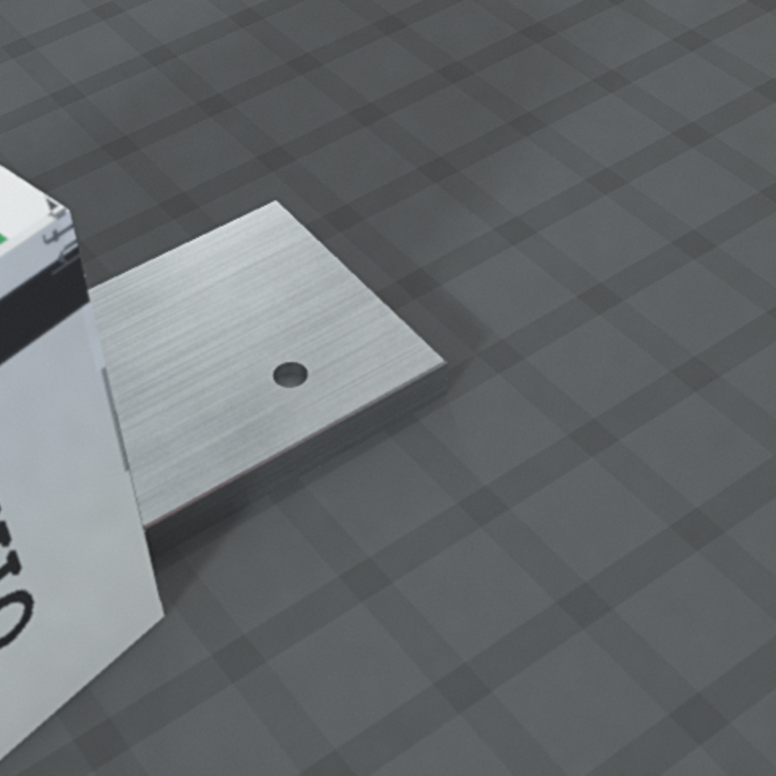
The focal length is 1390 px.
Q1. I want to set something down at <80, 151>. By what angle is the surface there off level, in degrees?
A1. 0

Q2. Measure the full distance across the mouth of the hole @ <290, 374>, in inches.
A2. 0.3

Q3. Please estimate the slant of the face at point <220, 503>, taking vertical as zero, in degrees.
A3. 0

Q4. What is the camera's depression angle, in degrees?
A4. 48

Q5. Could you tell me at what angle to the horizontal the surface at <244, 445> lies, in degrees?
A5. 0

